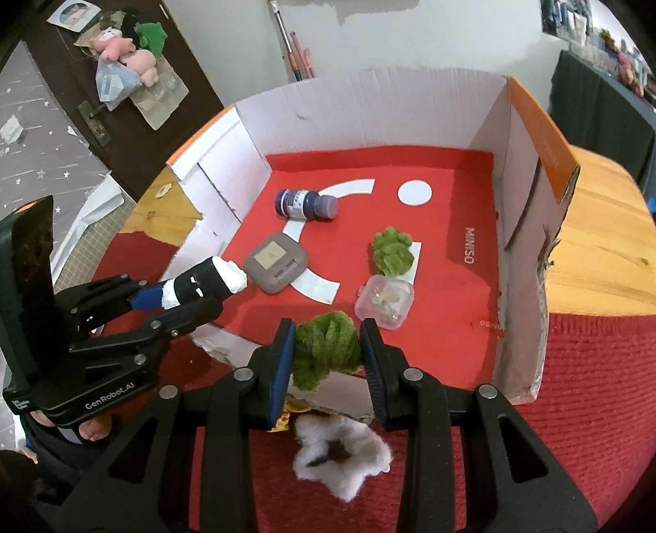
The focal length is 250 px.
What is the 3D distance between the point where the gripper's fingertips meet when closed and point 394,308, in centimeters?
4.6

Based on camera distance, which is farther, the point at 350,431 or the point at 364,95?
the point at 364,95

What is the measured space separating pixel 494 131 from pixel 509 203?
0.214 ft

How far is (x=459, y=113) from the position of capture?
0.166m

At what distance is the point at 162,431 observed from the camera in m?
0.046

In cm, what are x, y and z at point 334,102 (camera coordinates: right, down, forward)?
(0.8, -15.2, 20.8)

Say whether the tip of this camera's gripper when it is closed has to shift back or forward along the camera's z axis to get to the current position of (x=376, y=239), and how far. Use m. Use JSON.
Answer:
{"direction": "forward", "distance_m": 0.053}

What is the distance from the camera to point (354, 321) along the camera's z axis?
173 mm

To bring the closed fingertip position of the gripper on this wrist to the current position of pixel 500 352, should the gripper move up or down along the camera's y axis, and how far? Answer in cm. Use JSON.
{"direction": "down", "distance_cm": 1.9}

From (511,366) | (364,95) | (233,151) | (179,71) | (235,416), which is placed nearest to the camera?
(235,416)

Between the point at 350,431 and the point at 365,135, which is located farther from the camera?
the point at 365,135

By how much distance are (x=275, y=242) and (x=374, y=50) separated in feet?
3.680

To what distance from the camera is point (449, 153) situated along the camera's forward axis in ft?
0.668

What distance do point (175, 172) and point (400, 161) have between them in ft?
0.711

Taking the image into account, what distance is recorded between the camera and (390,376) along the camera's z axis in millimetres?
76

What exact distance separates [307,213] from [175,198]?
325 millimetres

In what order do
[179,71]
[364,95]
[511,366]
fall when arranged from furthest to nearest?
[179,71] → [364,95] → [511,366]

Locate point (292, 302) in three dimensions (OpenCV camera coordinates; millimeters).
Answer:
(-27, 32, 196)

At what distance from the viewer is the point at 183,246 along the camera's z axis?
0.213 metres

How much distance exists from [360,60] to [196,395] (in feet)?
4.172

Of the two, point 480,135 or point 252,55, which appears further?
point 252,55

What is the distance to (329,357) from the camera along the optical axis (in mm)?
103

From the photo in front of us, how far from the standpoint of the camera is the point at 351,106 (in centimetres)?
20.6

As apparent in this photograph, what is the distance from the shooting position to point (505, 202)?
0.574 ft

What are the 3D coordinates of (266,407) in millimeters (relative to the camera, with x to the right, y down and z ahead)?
(-18, 45, 67)

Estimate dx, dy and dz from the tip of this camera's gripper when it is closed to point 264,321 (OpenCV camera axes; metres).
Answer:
(-0.051, 0.011, 0.064)

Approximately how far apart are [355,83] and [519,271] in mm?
202
